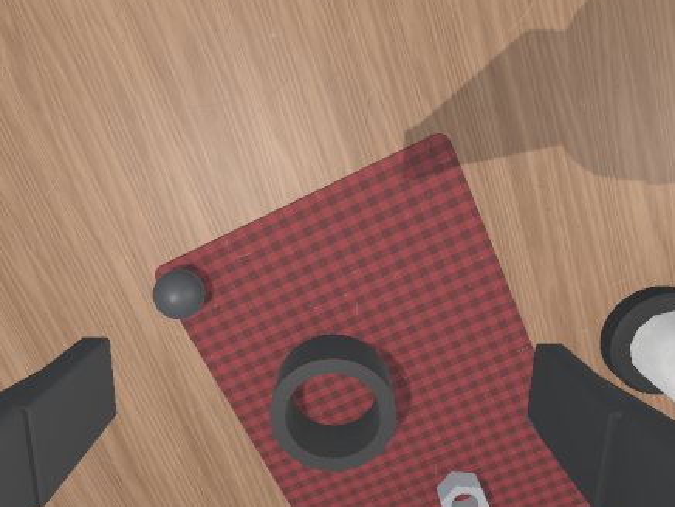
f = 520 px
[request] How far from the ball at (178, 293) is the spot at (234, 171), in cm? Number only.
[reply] 10.3
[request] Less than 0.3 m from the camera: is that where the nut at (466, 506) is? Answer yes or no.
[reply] No.
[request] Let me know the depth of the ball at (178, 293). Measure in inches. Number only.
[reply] 15.3
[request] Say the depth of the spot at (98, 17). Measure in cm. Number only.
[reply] 38.0
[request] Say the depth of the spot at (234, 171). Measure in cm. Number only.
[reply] 40.6
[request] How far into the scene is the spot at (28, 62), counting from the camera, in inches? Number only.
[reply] 15.3
